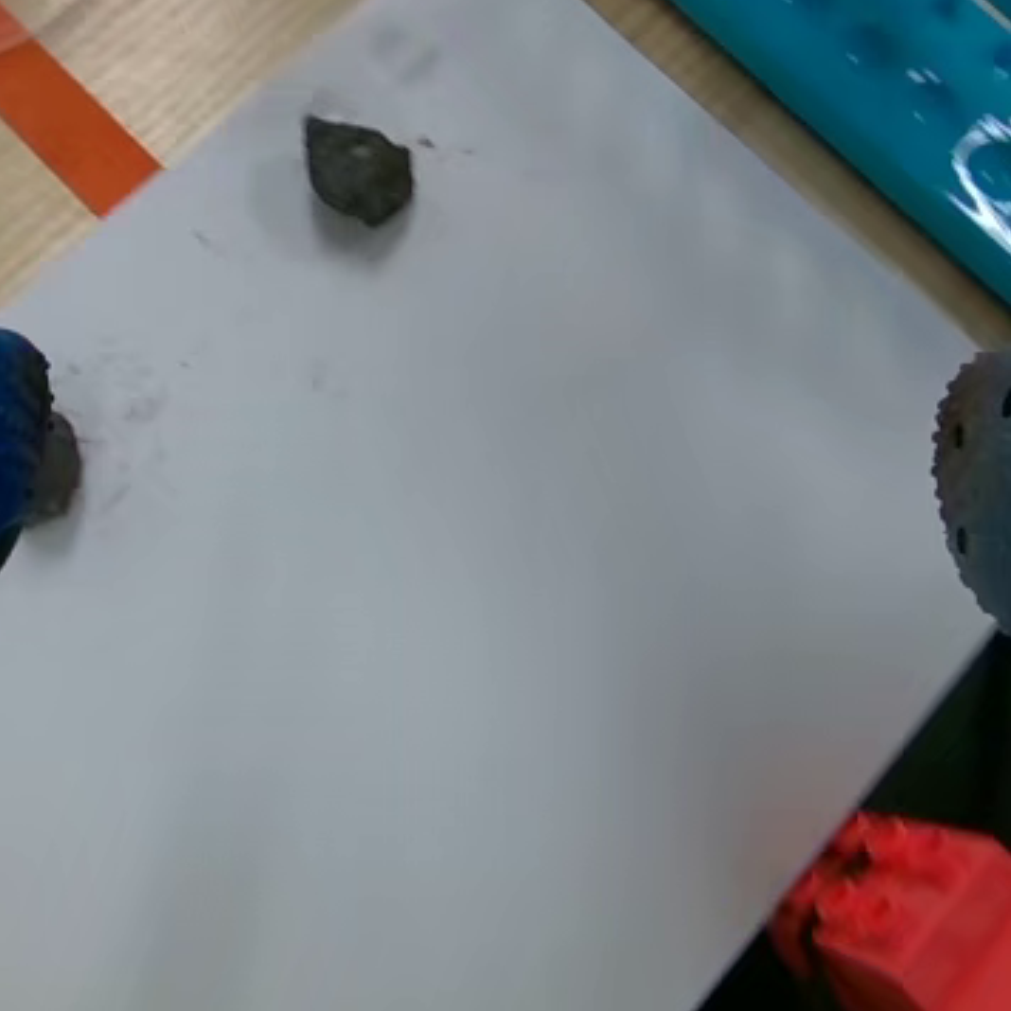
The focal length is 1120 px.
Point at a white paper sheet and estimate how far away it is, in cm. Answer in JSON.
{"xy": [501, 594], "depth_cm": 24.2}
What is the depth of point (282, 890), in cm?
22.1
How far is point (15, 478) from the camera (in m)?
0.112
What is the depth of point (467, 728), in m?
0.233
